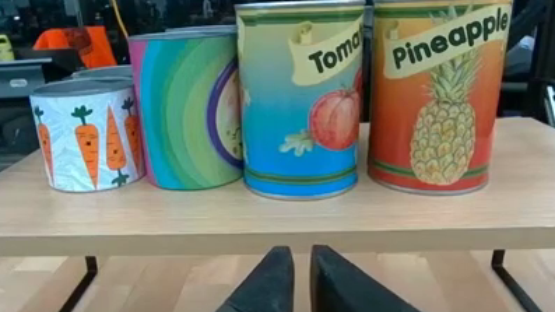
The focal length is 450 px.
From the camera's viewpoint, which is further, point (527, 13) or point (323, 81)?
point (527, 13)

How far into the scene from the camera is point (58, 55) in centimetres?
211.8

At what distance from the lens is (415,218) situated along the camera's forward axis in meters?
0.221

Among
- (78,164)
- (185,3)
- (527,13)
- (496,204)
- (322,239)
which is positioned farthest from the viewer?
(185,3)

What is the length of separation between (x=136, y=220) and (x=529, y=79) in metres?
0.698

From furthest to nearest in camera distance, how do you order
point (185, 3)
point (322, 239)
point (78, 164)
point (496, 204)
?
point (185, 3)
point (78, 164)
point (496, 204)
point (322, 239)

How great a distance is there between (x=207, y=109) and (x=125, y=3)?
3.747 meters

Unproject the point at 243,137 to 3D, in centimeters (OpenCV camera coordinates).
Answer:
(-1.9, -1.0, 25.8)

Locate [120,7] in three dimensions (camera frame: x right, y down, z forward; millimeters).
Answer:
(-1249, -1176, 3609)

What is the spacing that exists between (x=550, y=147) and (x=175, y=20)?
3.650m

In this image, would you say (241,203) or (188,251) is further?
(241,203)

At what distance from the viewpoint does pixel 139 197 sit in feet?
0.840

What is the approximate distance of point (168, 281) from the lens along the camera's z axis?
43.0cm

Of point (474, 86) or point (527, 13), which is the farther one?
point (527, 13)

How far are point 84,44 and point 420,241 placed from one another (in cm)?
328.8

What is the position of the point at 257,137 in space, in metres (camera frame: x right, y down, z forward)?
(-0.011, -0.009, 0.244)

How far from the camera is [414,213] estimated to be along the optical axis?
22.8 cm

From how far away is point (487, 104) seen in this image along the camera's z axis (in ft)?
0.759

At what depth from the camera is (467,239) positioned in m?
0.212

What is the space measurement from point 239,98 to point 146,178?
8.1cm

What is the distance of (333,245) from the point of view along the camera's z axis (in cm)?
21.3

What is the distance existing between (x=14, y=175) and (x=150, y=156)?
0.113 m

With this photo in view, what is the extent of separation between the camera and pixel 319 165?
0.242 metres
